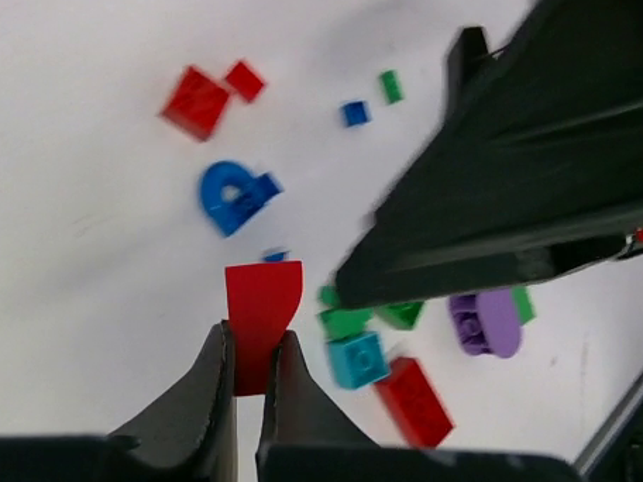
What's the depth of the spot at 607,224 in this frame?
115 mm
How long would a straight line from the spot at 171,21 to the spot at 607,224 be?
303 mm
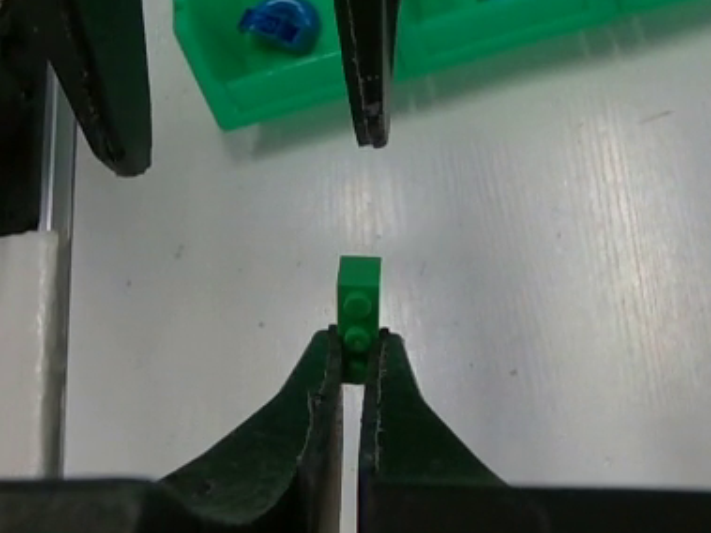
What's the depth of the spot at 475,96 in this frame?
437 mm
How long would a straight line from the spot at 167,443 to the spot at 475,96 be?
275 mm
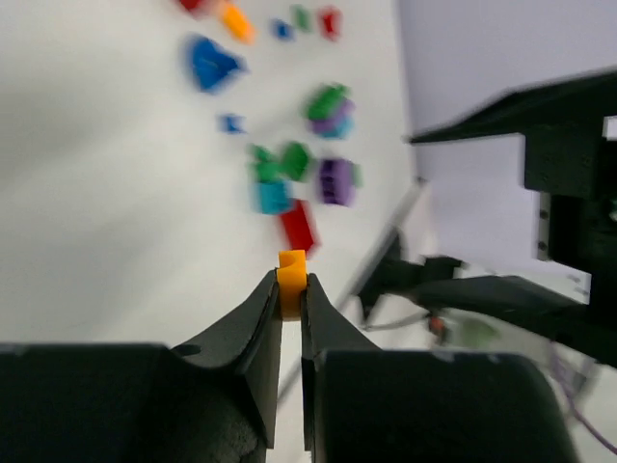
What's the depth of the spot at 366,118 in this frame?
585 mm
How long would a straight line from the spot at 247,347 to the spot at 447,96 be?
767 mm
